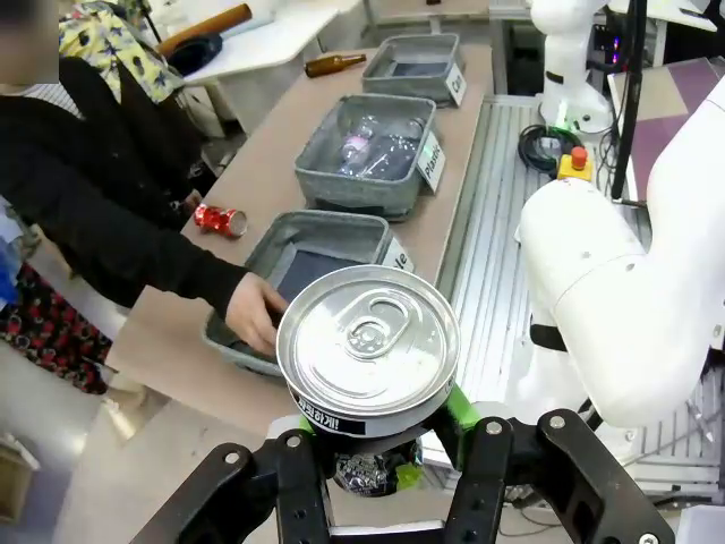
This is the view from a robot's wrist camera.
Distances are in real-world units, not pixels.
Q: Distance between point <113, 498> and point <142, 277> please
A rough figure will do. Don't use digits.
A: one hundred thirty-six centimetres
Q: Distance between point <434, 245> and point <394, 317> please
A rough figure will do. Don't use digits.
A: sixty centimetres
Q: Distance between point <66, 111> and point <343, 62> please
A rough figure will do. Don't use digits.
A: seventy-five centimetres
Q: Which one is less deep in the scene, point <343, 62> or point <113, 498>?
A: point <343, 62>
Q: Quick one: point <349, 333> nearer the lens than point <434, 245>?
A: yep
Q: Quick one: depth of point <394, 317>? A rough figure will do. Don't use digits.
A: twelve centimetres
